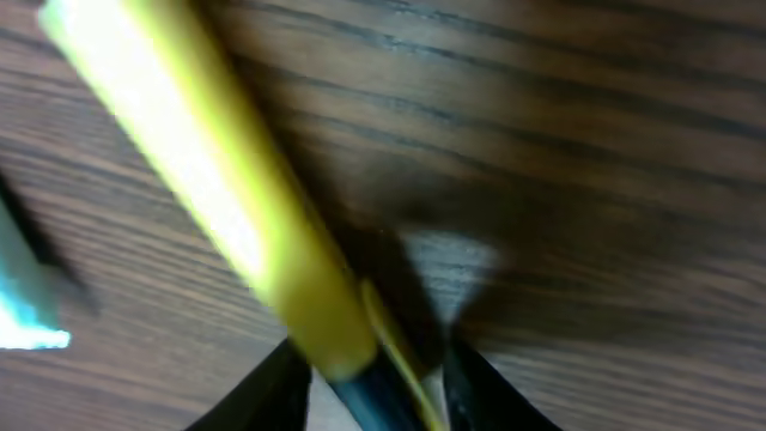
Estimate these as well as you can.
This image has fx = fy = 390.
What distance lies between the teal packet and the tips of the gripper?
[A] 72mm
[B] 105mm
[B] 105mm

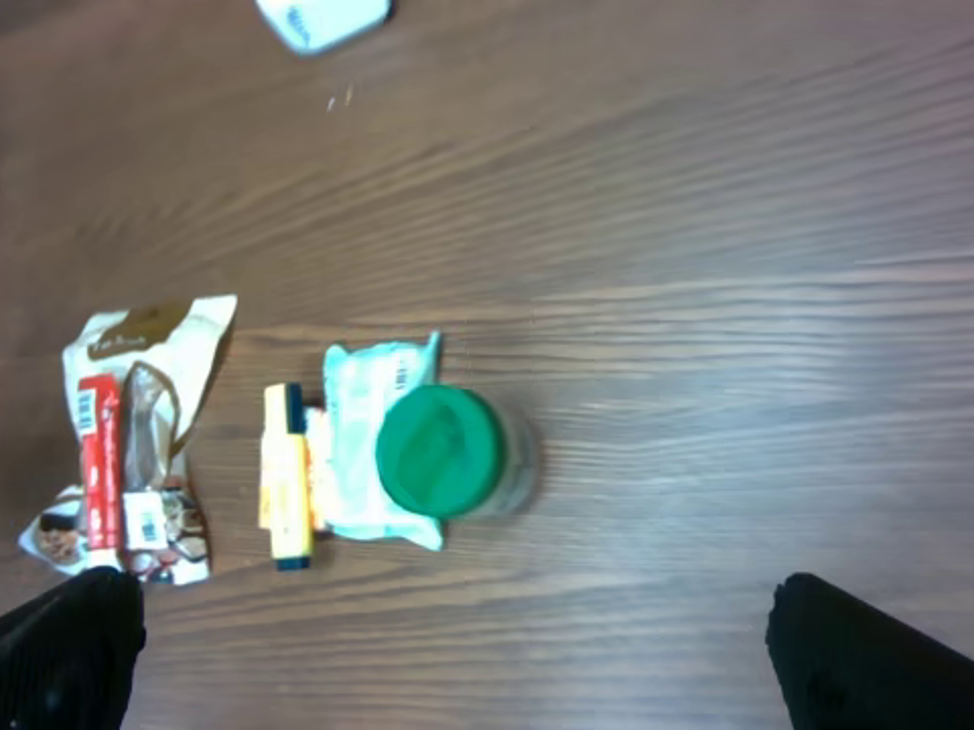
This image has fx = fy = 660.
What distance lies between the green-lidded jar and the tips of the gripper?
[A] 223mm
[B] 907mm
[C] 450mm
[A] 223mm

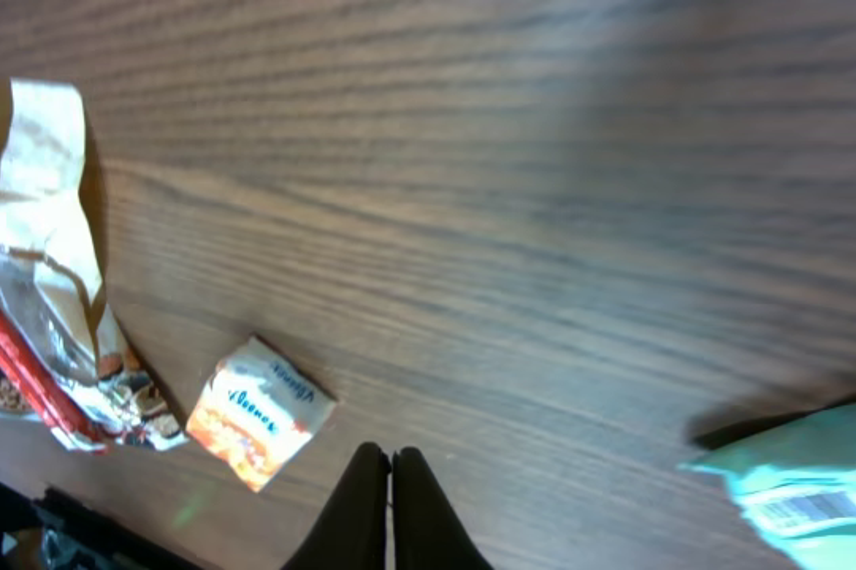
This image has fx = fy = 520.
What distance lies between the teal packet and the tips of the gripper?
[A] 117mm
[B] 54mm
[A] 117mm

